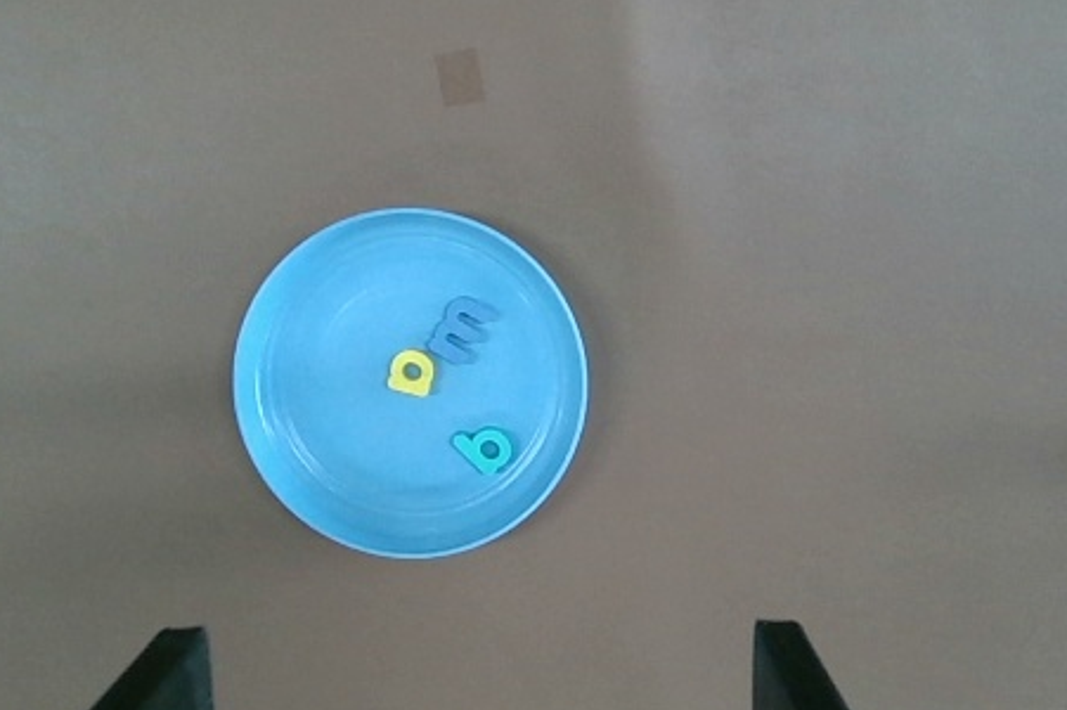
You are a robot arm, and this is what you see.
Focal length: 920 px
Determine the physical width of the blue plate located at (429, 462).
About 0.197m across.
What's the distance from my viewpoint to the blue plate located at (429, 462)?
That's 0.536m.
